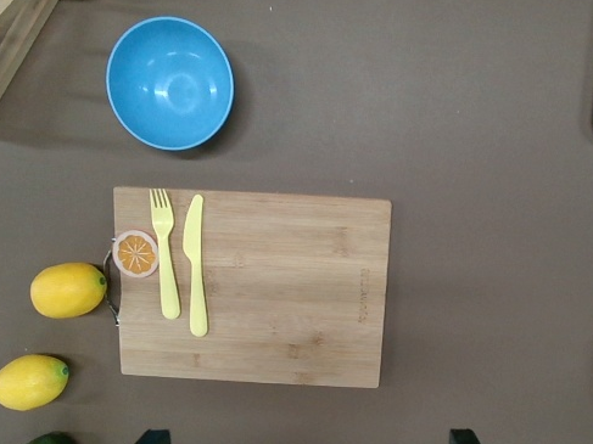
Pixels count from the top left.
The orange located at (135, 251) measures 5.3 cm across.
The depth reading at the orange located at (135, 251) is 56.2 cm.
